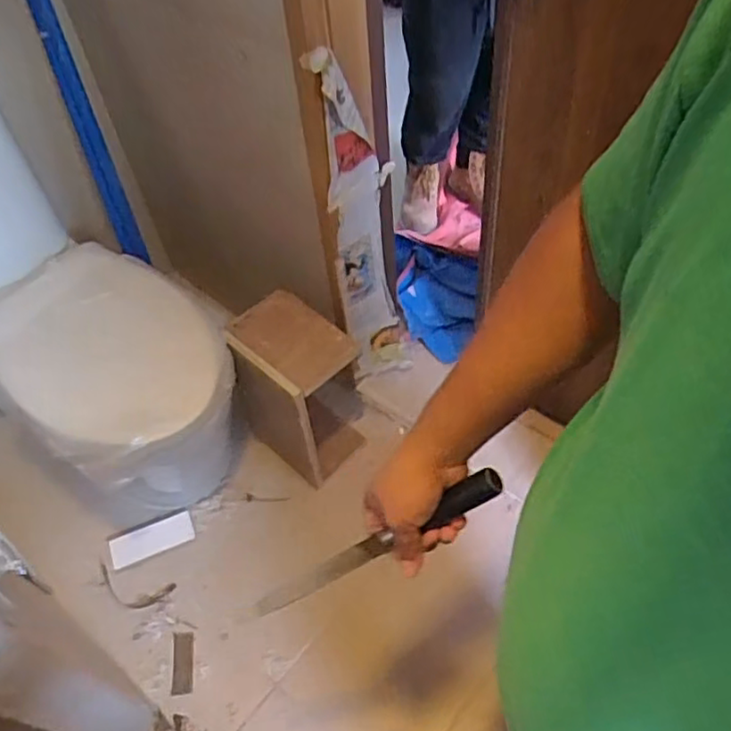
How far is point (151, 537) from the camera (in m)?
1.458
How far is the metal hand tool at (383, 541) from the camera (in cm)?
62.2
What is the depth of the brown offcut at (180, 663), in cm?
132.3
